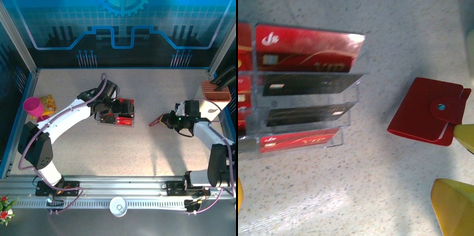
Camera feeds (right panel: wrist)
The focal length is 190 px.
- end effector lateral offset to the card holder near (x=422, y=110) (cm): right: 12.2
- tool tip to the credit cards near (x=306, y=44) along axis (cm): 8.9
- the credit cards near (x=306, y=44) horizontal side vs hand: left
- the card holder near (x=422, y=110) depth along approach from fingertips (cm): 18.3
